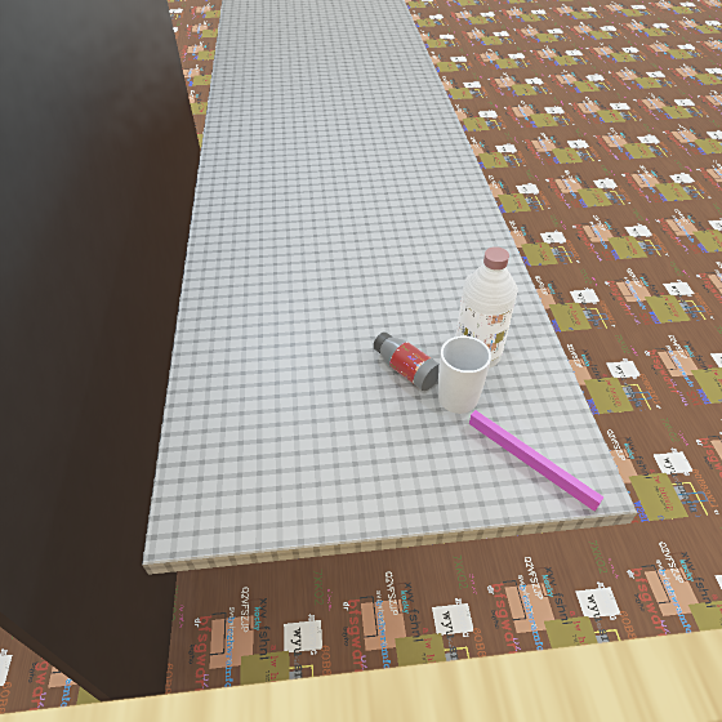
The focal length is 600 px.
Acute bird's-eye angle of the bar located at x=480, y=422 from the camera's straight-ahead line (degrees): 45
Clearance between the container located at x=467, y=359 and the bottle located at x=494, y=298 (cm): 2.8
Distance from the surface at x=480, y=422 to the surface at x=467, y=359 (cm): 8.7
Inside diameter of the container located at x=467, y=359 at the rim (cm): 5.7
